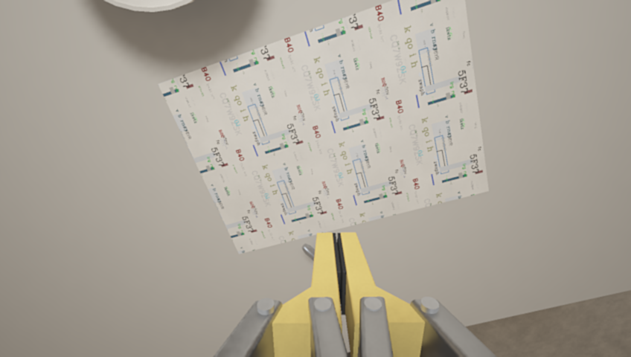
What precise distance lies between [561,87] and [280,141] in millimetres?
278

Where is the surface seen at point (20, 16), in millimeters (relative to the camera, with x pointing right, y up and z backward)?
(-278, 152, -284)

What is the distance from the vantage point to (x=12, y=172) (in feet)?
1.128

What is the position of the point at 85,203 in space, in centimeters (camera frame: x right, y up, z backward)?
(-27.0, -2.9, -35.5)

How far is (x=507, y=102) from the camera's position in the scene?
0.295 m

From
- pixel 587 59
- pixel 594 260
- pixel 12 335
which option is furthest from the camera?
pixel 12 335

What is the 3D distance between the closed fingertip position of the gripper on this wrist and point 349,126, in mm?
205

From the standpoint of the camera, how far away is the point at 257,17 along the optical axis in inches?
10.89

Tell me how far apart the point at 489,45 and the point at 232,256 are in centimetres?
35.5

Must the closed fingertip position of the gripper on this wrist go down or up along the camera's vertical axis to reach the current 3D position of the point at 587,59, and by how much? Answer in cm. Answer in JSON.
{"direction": "up", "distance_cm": 14.0}

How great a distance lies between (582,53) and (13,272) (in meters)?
0.694

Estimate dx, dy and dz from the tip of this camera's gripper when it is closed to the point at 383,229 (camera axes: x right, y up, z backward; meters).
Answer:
(0.071, -0.029, -0.228)

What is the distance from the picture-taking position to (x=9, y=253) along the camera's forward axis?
38.5 cm

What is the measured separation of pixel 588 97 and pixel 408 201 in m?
0.195

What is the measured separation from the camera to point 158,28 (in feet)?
0.929

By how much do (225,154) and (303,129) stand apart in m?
0.089

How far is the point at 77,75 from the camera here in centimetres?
30.2

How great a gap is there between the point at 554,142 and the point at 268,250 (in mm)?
330

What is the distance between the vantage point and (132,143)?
326 millimetres

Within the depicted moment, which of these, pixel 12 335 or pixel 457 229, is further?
pixel 12 335

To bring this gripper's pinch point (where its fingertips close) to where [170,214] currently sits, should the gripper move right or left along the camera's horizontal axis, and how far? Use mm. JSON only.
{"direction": "left", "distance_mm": 179}

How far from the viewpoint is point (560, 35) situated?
272mm

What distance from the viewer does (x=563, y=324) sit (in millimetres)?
1442

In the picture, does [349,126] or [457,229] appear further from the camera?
[457,229]

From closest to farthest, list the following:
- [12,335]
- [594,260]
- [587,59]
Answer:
1. [587,59]
2. [594,260]
3. [12,335]

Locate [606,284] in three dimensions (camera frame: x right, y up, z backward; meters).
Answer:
(0.353, -0.129, -0.367)
